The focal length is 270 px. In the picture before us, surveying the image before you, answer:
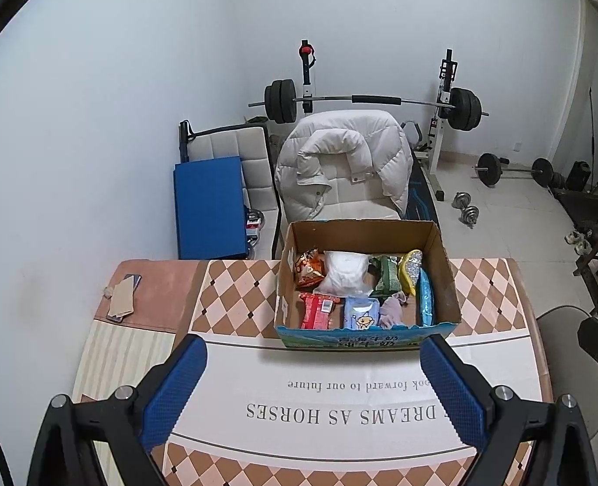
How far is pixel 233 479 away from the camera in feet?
1.125

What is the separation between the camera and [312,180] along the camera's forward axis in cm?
110.3

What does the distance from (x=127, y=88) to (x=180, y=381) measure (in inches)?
39.07

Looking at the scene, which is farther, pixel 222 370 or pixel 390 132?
pixel 390 132

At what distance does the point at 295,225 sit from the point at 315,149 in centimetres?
53.6

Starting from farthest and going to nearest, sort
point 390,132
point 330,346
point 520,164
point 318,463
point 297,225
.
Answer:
1. point 520,164
2. point 390,132
3. point 297,225
4. point 330,346
5. point 318,463

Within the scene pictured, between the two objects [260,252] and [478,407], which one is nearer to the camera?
[478,407]

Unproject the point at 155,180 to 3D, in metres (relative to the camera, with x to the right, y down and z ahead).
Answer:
(-0.559, -0.249, 0.919)

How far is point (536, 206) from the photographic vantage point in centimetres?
168.0

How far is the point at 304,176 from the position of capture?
3.584ft

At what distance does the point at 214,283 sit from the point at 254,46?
1.803 meters

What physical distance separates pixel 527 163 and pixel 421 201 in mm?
1679

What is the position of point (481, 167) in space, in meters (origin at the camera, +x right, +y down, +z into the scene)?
(1.602, -0.697, 1.905)

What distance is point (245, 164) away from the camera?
113.2 centimetres

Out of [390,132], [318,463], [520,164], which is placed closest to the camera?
[318,463]

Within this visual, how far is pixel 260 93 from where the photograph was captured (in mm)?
1861

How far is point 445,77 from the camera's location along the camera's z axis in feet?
4.571

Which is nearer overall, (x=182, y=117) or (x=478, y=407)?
(x=478, y=407)

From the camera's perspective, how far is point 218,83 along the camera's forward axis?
1.330 m

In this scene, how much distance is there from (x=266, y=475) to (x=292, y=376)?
214 mm

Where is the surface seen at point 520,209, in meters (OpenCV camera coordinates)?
(1.844, -0.308, 1.667)

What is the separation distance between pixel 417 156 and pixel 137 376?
2.287m

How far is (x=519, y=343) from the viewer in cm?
43.5
